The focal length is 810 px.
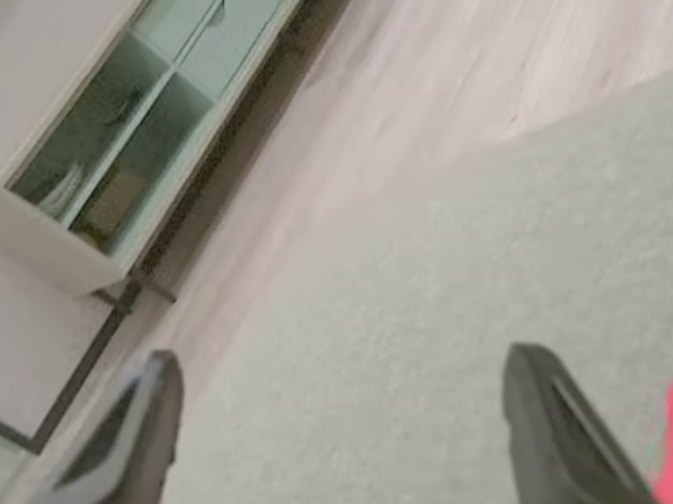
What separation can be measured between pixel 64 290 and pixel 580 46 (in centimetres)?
150.4

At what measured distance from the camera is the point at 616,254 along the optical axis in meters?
0.287

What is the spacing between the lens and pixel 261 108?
100.53 inches

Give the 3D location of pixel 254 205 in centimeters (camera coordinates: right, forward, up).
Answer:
(-20.5, 203.0, 11.5)

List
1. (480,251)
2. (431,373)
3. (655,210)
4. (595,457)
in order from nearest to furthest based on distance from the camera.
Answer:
(595,457) < (655,210) < (431,373) < (480,251)

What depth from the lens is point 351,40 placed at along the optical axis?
2.249 m

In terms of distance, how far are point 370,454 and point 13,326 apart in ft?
6.605

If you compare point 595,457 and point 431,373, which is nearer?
point 595,457

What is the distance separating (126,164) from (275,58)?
82.5 cm

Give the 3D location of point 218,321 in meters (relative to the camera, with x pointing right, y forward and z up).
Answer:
(-0.254, 1.725, -0.150)

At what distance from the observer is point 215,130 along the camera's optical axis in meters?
2.142

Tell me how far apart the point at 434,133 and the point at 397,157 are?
9.2 centimetres

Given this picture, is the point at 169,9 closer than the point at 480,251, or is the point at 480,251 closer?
the point at 480,251

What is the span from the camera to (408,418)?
1.049 ft

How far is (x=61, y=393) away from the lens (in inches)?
85.88

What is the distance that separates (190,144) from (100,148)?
231mm

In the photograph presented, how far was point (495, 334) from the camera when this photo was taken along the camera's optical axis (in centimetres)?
31.1

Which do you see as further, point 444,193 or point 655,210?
point 444,193

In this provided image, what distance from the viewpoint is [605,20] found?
1224 mm

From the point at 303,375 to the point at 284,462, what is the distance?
0.183ft

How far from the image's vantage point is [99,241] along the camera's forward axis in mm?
2107

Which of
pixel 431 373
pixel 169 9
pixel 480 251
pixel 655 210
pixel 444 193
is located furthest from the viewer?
pixel 169 9

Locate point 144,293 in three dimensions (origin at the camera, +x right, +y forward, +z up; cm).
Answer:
(-53.3, 223.7, -11.7)
